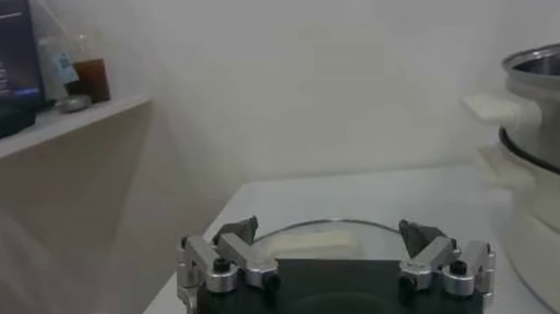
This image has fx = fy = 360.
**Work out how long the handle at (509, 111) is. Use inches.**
Roughly 2.6 inches

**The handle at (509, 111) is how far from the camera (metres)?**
Roughly 0.291 metres

